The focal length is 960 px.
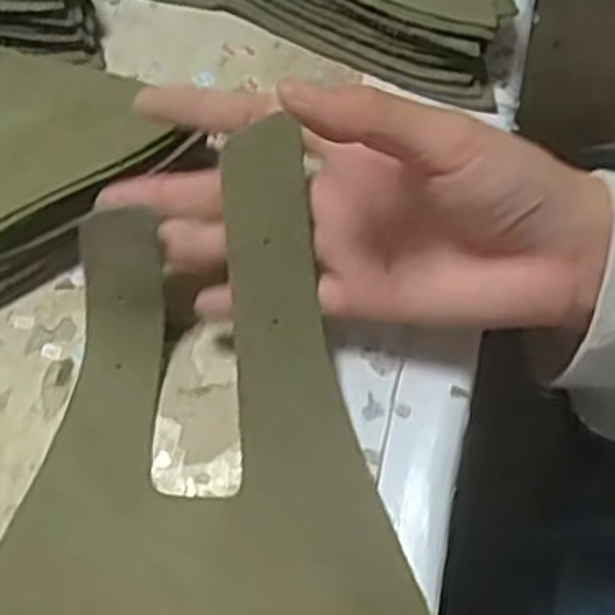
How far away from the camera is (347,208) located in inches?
12.65

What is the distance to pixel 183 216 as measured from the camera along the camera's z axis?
0.330 meters

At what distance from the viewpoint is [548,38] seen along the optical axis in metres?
1.489

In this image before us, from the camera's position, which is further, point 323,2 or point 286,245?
point 323,2

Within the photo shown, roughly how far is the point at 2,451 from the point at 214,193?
0.117 meters

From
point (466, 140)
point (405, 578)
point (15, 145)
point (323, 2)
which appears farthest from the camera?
point (323, 2)

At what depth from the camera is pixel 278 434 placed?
329mm

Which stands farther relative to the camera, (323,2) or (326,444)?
(323,2)

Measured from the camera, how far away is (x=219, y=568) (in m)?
0.316

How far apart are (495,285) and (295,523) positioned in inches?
3.98

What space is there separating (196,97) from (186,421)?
0.372 feet

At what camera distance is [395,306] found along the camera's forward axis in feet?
1.063

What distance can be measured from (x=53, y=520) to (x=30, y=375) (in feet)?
0.183

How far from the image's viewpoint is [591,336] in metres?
0.315

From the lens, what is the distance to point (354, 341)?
0.353 m

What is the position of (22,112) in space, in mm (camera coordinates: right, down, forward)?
(-112, -76, 366)

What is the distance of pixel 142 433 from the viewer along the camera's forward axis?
1.108 feet

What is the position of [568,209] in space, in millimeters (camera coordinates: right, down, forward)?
(79, -30, 295)

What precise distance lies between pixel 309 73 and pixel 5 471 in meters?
0.209

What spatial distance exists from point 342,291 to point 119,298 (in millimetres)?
80

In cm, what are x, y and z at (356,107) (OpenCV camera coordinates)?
(1.4, -5.7, 26.8)

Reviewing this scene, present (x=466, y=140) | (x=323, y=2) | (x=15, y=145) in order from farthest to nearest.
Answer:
(x=323, y=2), (x=15, y=145), (x=466, y=140)

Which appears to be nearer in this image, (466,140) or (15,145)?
(466,140)
